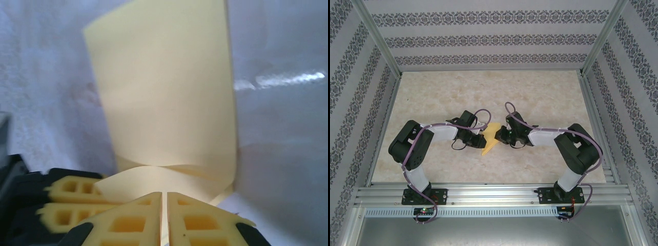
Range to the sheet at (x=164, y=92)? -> Somewhere near 4.3 inches.
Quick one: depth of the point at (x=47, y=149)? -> The depth is 10.7 inches.
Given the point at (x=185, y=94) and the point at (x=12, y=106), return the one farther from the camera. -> The point at (x=12, y=106) is further.
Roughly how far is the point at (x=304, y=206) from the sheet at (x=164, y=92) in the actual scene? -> It's about 3.1 inches.
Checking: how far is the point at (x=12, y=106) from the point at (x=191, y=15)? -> Best guess: 15.2 inches.
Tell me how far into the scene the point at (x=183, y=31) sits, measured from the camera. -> Around 3.7 inches.
